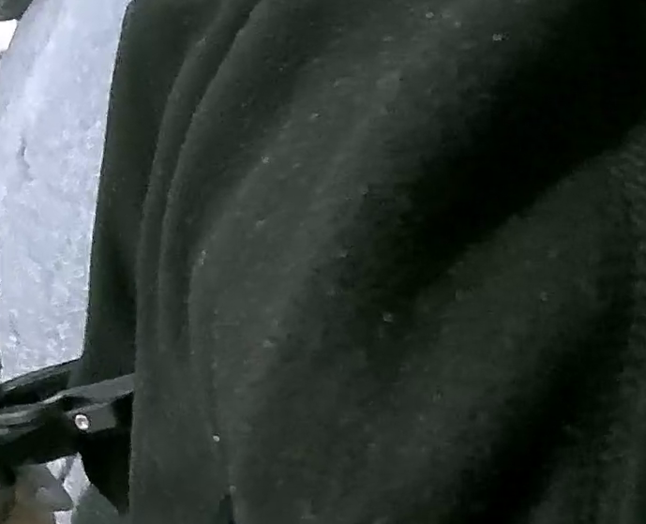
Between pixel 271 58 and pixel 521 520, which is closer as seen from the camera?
pixel 521 520

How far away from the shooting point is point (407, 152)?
0.067 metres

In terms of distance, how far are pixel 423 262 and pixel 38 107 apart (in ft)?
2.131

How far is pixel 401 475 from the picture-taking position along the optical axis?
6.6 cm

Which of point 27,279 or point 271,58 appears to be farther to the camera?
point 27,279

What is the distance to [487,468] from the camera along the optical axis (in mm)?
61

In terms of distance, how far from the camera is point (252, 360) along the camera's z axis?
79 mm

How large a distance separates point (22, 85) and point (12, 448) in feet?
2.477

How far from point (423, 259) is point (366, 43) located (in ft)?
0.125

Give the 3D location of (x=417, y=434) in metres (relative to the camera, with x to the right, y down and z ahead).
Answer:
(0.011, 0.020, 0.066)

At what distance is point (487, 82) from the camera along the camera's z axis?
0.209ft

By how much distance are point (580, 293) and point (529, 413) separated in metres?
0.015

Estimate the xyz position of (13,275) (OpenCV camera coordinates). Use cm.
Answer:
(-28.3, 0.1, 47.9)

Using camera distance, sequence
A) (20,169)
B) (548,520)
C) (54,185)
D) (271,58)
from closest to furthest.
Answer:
1. (548,520)
2. (271,58)
3. (54,185)
4. (20,169)

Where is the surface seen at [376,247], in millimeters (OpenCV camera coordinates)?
(6, -2, 70)

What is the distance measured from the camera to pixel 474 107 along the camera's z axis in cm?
6.5

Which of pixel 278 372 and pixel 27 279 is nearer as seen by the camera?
pixel 278 372

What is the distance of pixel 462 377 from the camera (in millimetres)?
64

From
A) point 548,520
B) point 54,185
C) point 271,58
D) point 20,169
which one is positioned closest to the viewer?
point 548,520

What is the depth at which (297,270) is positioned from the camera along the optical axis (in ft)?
0.249

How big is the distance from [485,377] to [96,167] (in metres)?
0.362

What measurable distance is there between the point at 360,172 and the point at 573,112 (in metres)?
0.027

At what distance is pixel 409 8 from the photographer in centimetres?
8.1
